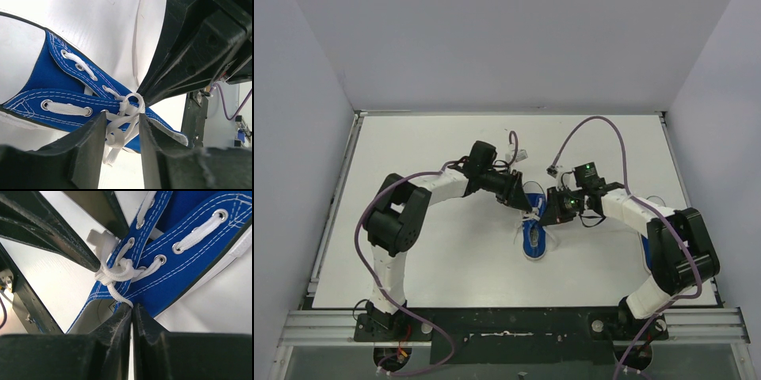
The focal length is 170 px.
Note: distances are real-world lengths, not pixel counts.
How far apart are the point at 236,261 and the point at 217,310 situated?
48 mm

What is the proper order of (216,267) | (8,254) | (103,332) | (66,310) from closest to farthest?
(103,332) < (216,267) < (66,310) < (8,254)

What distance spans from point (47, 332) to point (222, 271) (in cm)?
37.3

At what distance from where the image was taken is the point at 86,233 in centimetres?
24.2

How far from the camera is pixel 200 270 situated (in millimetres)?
130

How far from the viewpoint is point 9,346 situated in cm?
3.4

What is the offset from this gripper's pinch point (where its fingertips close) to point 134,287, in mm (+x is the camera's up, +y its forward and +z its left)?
(16, -4, -2)

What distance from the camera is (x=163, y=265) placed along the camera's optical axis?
13.0 cm

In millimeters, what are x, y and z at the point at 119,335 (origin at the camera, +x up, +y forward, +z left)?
(-23, 78, 3)

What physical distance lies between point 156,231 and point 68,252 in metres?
0.066

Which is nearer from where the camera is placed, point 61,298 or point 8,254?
point 61,298

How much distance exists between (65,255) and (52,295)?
0.247m

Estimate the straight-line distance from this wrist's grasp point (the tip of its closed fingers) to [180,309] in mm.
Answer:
61

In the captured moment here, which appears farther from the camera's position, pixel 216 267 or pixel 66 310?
pixel 66 310

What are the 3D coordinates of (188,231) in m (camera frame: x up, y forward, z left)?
(0.038, 0.116, -0.044)

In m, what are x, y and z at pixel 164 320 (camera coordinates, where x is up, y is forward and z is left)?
(-0.040, 0.193, -0.044)

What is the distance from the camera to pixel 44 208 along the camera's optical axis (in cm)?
8.5

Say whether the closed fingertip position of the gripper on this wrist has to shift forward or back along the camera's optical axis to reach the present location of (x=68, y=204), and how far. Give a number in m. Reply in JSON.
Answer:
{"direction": "forward", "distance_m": 0.103}

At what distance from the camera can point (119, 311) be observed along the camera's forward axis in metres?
0.119

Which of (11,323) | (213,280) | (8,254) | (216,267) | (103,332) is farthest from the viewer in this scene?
(11,323)

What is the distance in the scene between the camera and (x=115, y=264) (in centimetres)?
13.6

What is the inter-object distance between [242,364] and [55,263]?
31.9 centimetres

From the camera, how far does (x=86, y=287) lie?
0.877 feet

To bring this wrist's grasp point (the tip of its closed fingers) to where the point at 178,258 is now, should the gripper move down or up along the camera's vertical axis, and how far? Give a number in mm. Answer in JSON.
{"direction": "up", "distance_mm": 38}

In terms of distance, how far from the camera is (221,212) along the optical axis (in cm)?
10.6

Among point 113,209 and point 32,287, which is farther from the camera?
point 32,287

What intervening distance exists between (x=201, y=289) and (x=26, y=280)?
383 mm
